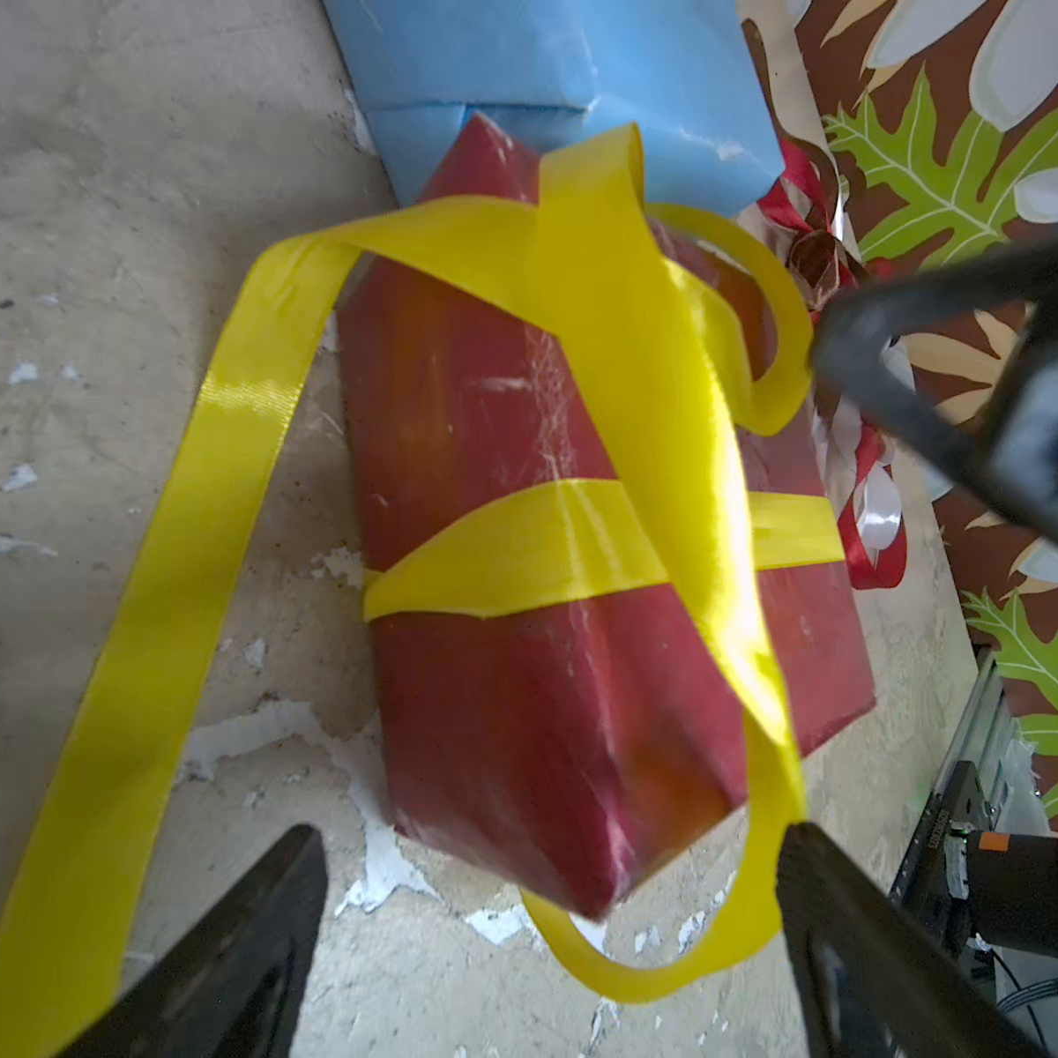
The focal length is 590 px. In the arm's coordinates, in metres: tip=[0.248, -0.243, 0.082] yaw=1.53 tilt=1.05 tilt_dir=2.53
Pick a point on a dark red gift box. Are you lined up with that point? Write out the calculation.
Dark red gift box: pixel (562, 718)
Going straight down, the gripper lands at: (555, 857)
Offset right in the image ≈ -0.002 m
Offset up in the image ≈ 0.021 m
Image right, in the arm's axes = (cos(yaw), sin(yaw)) = (cos(1.53), sin(1.53)) = (0.041, 0.999)
Image up, in the arm's axes = (-sin(yaw), cos(yaw)) = (-0.999, 0.041)
Move = offset right · image right + offset up · image up = -0.002 · (0.041, 0.999) + 0.021 · (-0.999, 0.041) = (-0.021, -0.001) m
Goal = tip + move = (0.248, -0.243) + (-0.021, -0.001) = (0.227, -0.244) m
Distance to move = √((-0.021)² + (-0.001)²) = 0.021 m
Lined up (within 0.02 m)? 0.021 ≥ 0.02, so no
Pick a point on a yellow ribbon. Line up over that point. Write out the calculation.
Yellow ribbon: pixel (75, 875)
Going straight down, the gripper lands at: (555, 857)
Offset right in the image ≈ -0.055 m
Offset up in the image ≈ -0.003 m
Image right, in the arm's axes = (cos(yaw), sin(yaw)) = (cos(1.53), sin(1.53)) = (0.041, 0.999)
Image up, in the arm's axes = (-sin(yaw), cos(yaw)) = (-0.999, 0.041)
Move = offset right · image right + offset up · image up = -0.055 · (0.041, 0.999) + (-0.003) · (-0.999, 0.041) = (0.001, -0.055) m
Goal = tip + move = (0.248, -0.243) + (0.001, -0.055) = (0.249, -0.298) m
Distance to move = √(0.001² + (-0.055)²) = 0.055 m
Lined up to begin with (within 0.02 m)? 0.055 ≥ 0.02, so no
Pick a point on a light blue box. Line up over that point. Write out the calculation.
Light blue box: pixel (569, 68)
Going straight down, the gripper lands at: (555, 857)
Offset right in the image ≈ -0.005 m (as if seen from straight overhead; perspective puts the point's pixel right of the landing spot)
Offset up in the image ≈ 0.158 m
Image right, in the arm's axes = (cos(yaw), sin(yaw)) = (cos(1.53), sin(1.53)) = (0.041, 0.999)
Image up, in the arm's axes = (-sin(yaw), cos(yaw)) = (-0.999, 0.041)
Move = offset right · image right + offset up · image up = -0.005 · (0.041, 0.999) + 0.158 · (-0.999, 0.041) = (-0.158, 0.001) m
Goal = tip + move = (0.248, -0.243) + (-0.158, 0.001) = (0.090, -0.242) m
Distance to move = √((-0.158)² + 0.001²) = 0.158 m
Lined up to begin with (within 0.02 m)? 0.158 ≥ 0.02, so no
